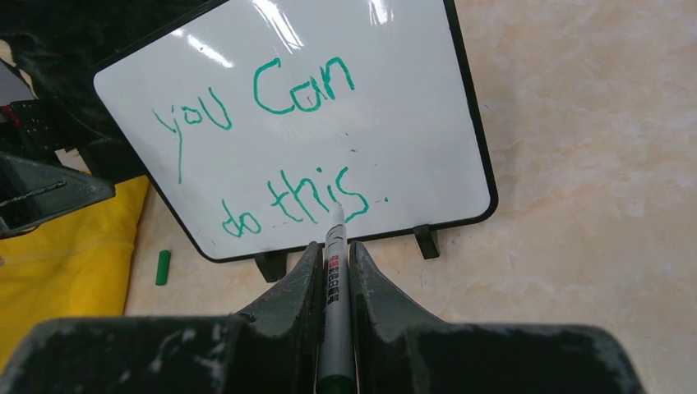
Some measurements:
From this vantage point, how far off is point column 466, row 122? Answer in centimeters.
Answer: about 24.0 cm
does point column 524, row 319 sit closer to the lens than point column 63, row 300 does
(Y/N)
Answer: Y
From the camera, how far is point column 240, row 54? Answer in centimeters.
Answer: about 25.3 cm
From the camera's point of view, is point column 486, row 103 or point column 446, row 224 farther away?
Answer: point column 486, row 103
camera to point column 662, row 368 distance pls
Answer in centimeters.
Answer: about 22.4 cm
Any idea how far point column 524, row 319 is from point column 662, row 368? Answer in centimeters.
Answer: about 8.1 cm
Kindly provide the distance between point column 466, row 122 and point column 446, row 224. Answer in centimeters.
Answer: about 8.4 cm
